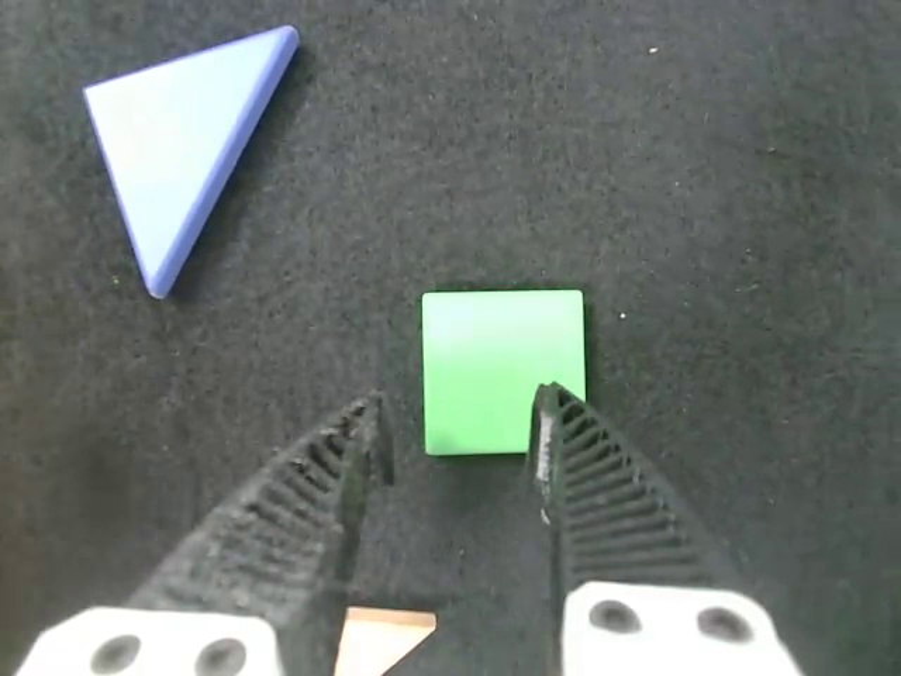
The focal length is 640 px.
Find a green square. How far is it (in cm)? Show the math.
Position in the image: (503, 369)
Edge pixels: (502, 290), (505, 454)
Size in pixels = √((505 − 502)² + (454 − 290)²) = 164 px
Real size ≈ 3.6 cm
Distance from the camera = focal length × real size ÷ size in pixels = 640 × 3.6 ÷ 164 = 14.0 cm
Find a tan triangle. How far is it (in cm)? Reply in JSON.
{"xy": [382, 638], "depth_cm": 14.0}
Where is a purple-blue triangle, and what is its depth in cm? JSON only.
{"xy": [190, 134], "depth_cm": 14.1}
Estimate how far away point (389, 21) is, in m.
0.151
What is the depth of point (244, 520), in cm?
9.5
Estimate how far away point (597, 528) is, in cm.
9.2
